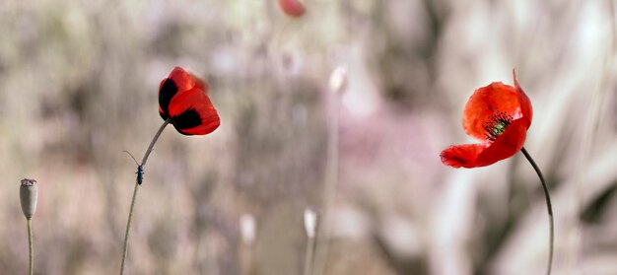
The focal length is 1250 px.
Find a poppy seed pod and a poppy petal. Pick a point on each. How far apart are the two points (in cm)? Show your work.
Poppy seed pod: pixel (29, 197), depth ~ 53.5 cm
Poppy petal: pixel (490, 107), depth ~ 56.2 cm
Difference in the image plane ~ 20.4 cm
Depth difference = 56.2 - 53.5 = 2.7 cm
Straight-line distance = sqrt(difference in the image plane**2 + depth difference**2) = sqrt(20.4**2 + 2.7**2) = 20.6 cm
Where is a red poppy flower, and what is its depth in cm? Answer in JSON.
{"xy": [492, 125], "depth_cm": 56.6}
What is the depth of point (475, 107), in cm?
56.0
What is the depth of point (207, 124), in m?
0.53
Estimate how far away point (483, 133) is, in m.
0.57
